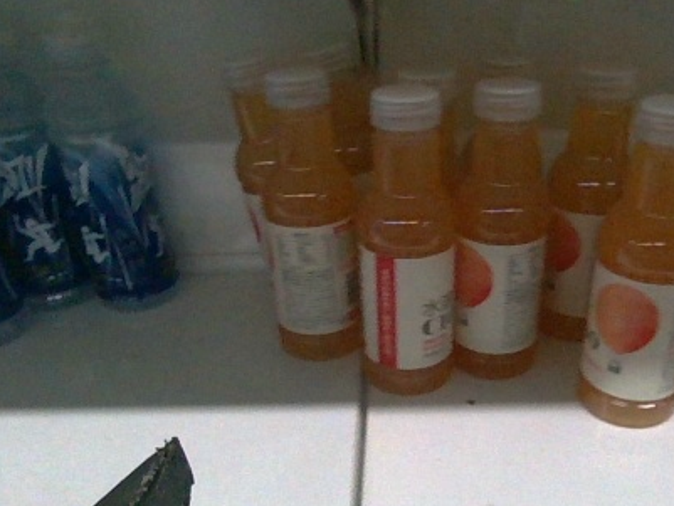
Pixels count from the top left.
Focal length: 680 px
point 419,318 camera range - 0.43 m
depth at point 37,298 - 0.58 m
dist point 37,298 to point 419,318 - 0.34 m
